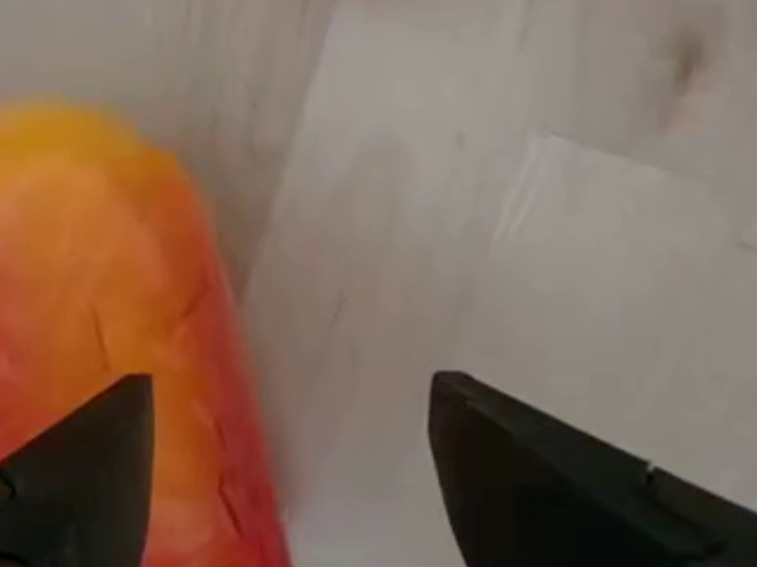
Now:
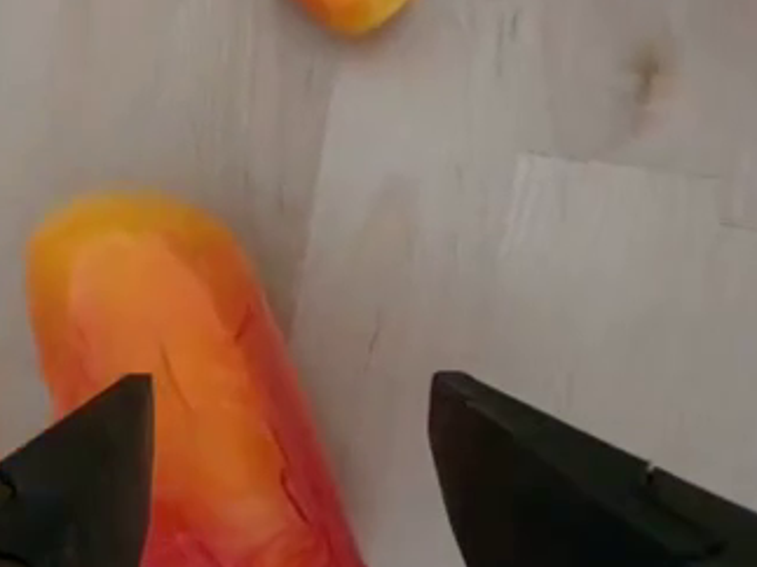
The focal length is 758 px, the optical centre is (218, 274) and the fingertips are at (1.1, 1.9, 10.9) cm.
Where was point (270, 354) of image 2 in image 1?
[222, 331]
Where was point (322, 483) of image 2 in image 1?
[260, 486]
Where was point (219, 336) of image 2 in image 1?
[165, 303]
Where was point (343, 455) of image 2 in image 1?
[283, 452]
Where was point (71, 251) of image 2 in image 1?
out of view
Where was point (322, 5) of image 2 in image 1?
out of view
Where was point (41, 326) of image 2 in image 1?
out of view
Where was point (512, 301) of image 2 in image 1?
[496, 294]
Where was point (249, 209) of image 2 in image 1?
[212, 143]
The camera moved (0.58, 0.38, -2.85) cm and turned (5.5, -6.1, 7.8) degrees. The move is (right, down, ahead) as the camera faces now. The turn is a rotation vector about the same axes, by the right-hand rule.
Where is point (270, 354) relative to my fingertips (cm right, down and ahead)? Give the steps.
In image 1: (222, 331)
Lens distortion: small
Corrected for the turn = (222, 331) rotated by (-5.5, 6.1, -7.8) degrees = (316, 399)
Disparity in x = 316 - 270 = 46 px
Pixels from centre = 316 - 218 = 98 px
Depth = (focal length * move right - pixels from centre * move ahead) / disparity = (758 * 0.58 - 98 * (-2.85)) / 46 = (439.64 - (-279.3)) / 46 = 718.94 / 46 = 15.6 cm
Right of the camera = (x - centre x) * depth / focal length = (270 - 218) * 15.6 / 758 = 1.1 cm
Down from the camera = (y - centre y) * depth / focal length = (354 - 274) * 15.6 / 758 = 1.6 cm
From the fingertips = (right, down, depth) - fingertips = (1.1, 1.6, 15.6) - (1.1, 1.9, 10.9) = (0.0, -0.3, 4.7) cm
Is that point where the fingertips would close? no
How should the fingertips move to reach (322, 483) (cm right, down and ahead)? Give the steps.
In image 1: (260, 486)
Lens distortion: small
Corrected for the turn = (260, 486) rotated by (-5.5, 6.1, -7.8) degrees = (379, 557)
Disparity in y = 557 - 483 = 74 px
Pixels from centre = 557 - 274 = 283 px
Depth = (focal length * move down - pixels from centre * move ahead) / disparity = (758 * 0.38 - 283 * (-2.85)) / 74 = (288.04 - (-806.55)) / 74 = 1094.59 / 74 = 14.8 cm
Right of the camera = (x - centre x) * depth / focal length = (322 - 218) * 14.8 / 758 = 2.0 cm
Down from the camera = (y - centre y) * depth / focal length = (483 - 274) * 14.8 / 758 = 4.1 cm
From the fingertips = (right, down, depth) - fingertips = (2.0, 4.1, 14.8) - (1.1, 1.9, 10.9) = (0.9, 2.2, 3.9) cm
Is that point where the fingertips would close? no
